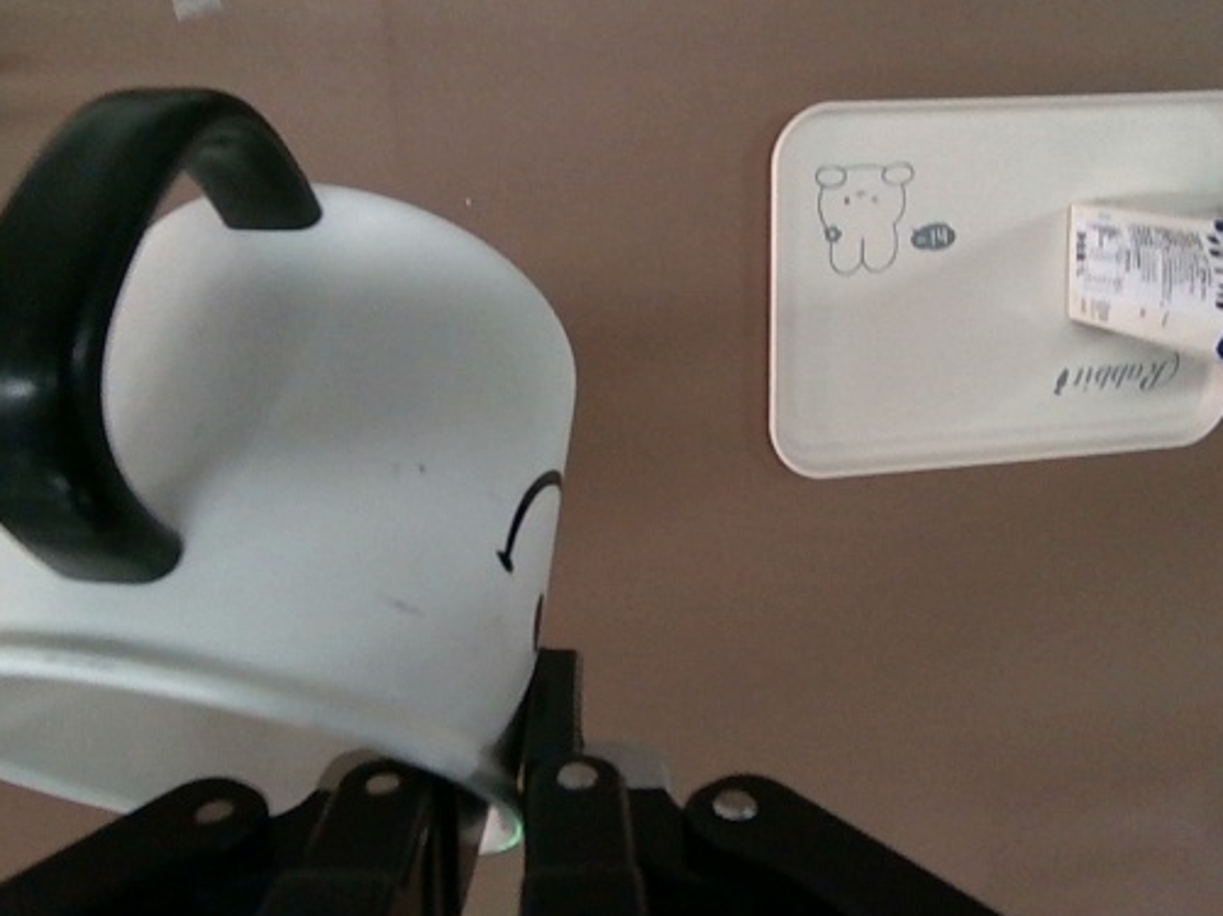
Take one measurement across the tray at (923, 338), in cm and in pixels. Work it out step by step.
Real size ≈ 22.0 cm
Edge pixels: (1008, 98), (1020, 459)
Size in the image = √((1020 - 1008)² + (459 - 98)²) = 361 px
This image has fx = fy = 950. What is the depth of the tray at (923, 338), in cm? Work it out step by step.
Distance from the camera = focal length × real size / size in the image = 950 × 22.0 / 361 = 57.9 cm
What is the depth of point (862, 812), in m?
0.638
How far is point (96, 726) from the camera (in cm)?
16.5
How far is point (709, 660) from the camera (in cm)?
59.6
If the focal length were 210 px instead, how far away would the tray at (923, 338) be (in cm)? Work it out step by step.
Distance from the camera = focal length × real size / size in the image = 210 × 22.0 / 361 = 12.8 cm
